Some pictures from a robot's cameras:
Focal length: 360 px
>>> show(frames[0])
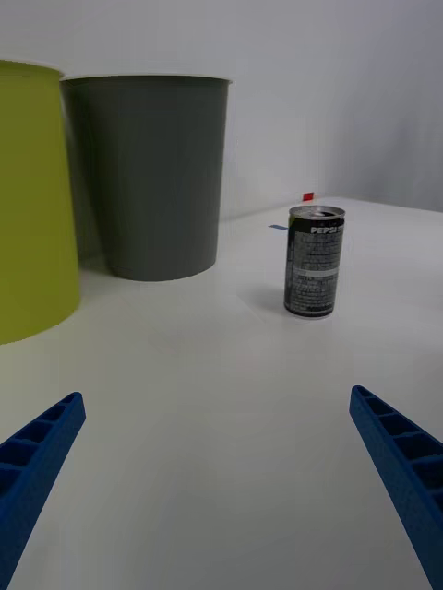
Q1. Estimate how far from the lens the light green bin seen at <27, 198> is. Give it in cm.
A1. 30.4

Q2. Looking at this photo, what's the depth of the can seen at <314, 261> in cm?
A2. 33.6

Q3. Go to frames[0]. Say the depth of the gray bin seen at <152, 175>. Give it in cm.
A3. 39.7

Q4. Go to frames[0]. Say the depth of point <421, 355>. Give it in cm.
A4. 30.7

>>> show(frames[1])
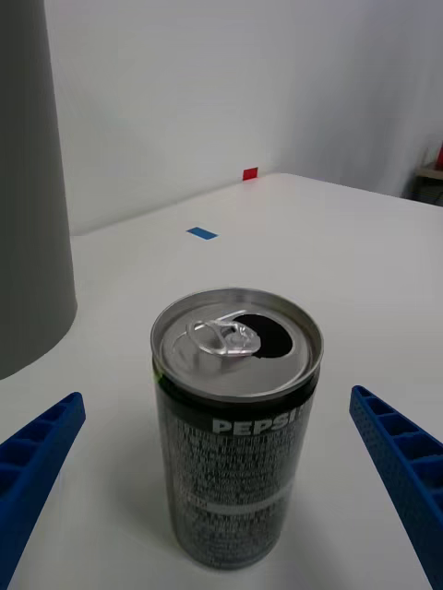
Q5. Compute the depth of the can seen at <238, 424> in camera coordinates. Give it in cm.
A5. 9.6

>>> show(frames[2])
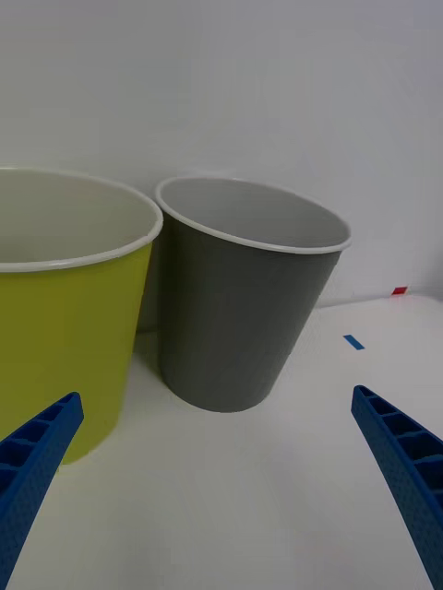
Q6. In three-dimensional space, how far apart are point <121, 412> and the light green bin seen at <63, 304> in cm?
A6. 21.4

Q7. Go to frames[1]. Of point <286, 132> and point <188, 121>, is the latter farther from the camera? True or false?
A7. false

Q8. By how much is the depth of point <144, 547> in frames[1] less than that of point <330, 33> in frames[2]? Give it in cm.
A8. 27.4

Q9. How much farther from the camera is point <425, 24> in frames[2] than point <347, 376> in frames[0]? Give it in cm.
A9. 18.9

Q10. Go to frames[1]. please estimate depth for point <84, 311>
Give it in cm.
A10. 29.7

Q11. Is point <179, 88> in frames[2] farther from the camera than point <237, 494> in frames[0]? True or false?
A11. true

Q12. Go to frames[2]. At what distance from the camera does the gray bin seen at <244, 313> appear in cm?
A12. 34.1

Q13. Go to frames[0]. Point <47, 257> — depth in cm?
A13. 33.7

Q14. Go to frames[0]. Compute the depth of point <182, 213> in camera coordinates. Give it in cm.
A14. 42.9

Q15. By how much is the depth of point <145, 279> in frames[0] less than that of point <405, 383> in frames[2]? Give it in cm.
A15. 8.0

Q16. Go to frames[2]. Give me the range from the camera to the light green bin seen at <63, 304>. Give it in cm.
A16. 22.9

